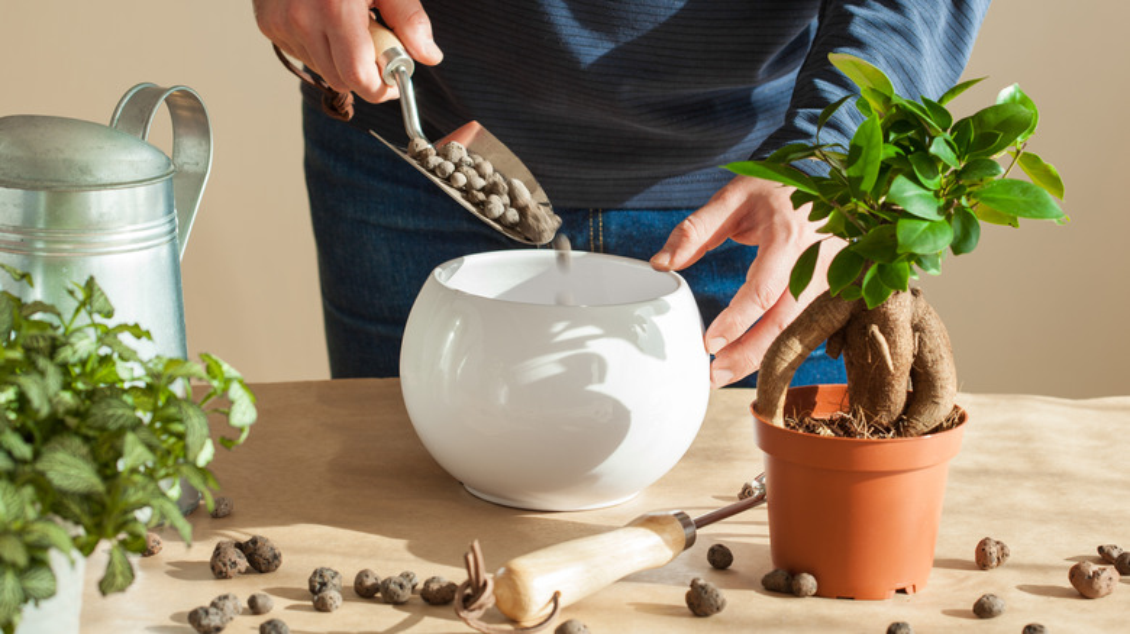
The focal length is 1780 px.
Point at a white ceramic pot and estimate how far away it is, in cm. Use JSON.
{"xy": [554, 377], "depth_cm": 111.4}
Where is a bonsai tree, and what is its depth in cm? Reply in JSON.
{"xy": [898, 239], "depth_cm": 96.9}
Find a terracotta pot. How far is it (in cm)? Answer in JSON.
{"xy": [854, 501], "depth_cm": 104.7}
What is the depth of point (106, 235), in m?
1.070
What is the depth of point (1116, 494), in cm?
121.7
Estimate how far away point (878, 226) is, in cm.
100.3
